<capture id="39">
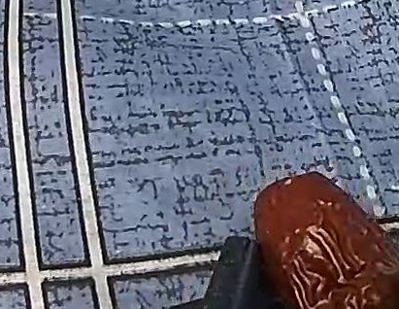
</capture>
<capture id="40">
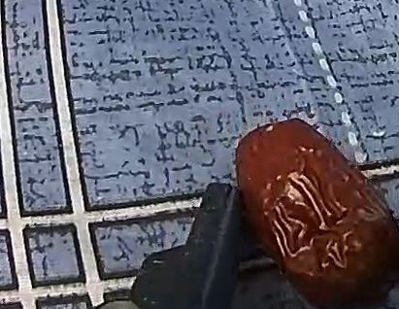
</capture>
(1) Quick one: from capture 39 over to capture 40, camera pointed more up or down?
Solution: Down
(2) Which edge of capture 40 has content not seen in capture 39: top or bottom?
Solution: Bottom
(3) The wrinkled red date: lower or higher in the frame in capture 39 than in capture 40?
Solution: Lower
